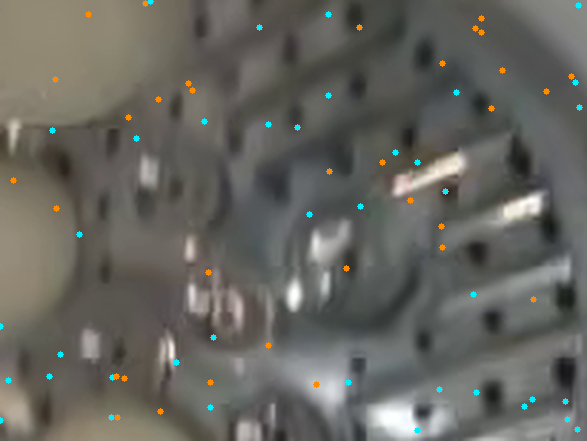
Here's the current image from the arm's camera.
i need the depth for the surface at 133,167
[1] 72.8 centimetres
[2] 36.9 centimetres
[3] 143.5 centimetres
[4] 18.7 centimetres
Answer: 2
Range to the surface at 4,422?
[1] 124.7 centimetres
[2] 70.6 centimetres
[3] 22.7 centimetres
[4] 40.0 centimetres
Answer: 4
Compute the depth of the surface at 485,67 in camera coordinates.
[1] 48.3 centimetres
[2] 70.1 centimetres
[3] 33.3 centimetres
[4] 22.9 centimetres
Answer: 3
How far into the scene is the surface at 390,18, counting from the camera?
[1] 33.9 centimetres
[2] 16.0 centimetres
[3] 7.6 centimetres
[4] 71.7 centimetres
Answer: 1
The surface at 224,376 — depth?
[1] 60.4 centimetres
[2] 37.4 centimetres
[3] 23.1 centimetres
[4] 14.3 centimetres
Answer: 2
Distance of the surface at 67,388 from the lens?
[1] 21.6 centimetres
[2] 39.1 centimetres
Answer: 2
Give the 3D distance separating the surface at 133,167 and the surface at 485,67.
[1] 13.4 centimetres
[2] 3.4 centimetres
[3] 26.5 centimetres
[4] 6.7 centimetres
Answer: 1
